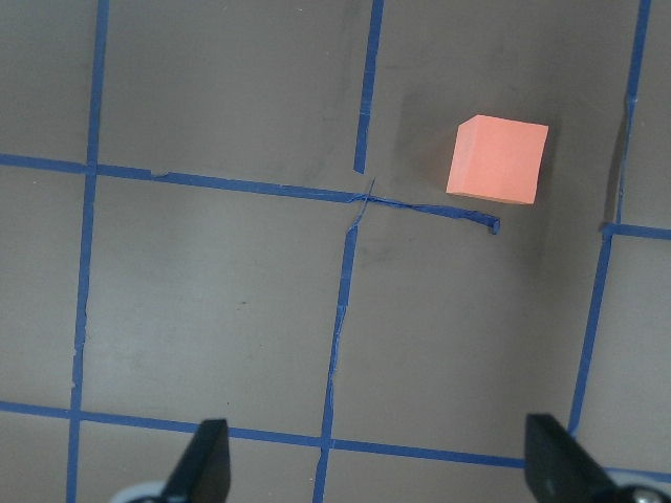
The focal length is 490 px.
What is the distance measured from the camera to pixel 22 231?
0.452 m

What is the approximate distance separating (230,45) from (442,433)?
41.4 cm

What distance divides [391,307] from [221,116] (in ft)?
0.772

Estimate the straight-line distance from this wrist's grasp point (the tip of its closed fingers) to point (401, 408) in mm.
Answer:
328

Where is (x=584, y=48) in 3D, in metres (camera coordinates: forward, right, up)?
(0.434, 0.222, 0.183)

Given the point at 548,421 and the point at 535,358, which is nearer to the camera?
the point at 548,421

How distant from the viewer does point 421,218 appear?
0.451 metres

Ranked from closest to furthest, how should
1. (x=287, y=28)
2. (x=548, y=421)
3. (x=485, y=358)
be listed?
(x=548, y=421) < (x=287, y=28) < (x=485, y=358)

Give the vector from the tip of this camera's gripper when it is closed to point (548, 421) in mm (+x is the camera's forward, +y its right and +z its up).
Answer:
(-23, 48, 10)

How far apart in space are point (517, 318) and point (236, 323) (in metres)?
0.266

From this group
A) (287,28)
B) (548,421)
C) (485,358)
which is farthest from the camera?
(485,358)

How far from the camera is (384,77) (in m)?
0.437

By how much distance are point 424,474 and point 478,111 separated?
13.81 inches

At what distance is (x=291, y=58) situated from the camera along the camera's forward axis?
43.5 centimetres

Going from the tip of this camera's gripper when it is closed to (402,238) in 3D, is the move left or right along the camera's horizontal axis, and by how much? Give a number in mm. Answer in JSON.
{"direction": "right", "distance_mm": 48}

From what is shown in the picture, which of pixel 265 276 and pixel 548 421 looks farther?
pixel 265 276

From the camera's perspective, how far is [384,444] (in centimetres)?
47.5

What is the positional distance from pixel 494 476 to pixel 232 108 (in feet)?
1.419

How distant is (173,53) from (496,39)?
28.9 cm

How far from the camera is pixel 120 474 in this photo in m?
0.478

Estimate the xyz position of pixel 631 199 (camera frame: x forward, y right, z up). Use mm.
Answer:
(449, 273, 50)

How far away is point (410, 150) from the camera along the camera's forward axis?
17.50 inches

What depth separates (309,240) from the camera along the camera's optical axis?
453mm

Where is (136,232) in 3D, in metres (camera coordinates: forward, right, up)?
(0.452, -0.186, 0.020)

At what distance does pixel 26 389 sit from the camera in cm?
46.8

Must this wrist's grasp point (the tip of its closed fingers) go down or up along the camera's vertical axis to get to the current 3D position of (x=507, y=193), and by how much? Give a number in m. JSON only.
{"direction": "up", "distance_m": 0.106}

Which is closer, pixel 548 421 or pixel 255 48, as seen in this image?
pixel 548 421
